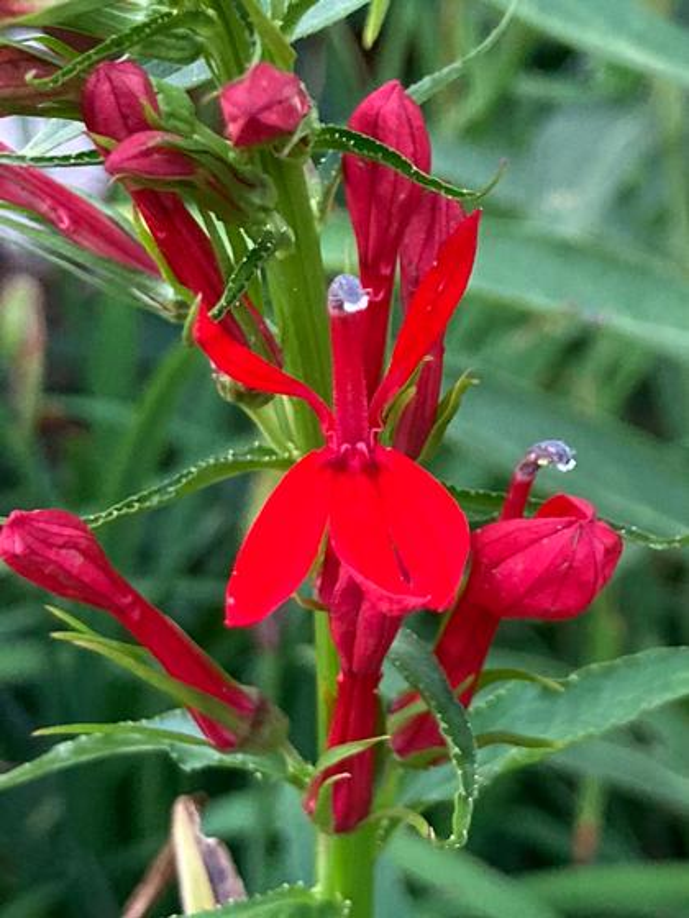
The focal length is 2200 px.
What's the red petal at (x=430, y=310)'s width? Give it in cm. 0.3 centimeters.
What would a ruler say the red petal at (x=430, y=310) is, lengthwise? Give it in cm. 2.0 centimeters.
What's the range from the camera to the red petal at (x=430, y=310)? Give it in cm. 18.3 centimeters.
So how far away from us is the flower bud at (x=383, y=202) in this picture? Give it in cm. 19.5 centimeters.
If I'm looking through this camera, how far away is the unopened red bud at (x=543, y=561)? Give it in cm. 18.8 centimeters.
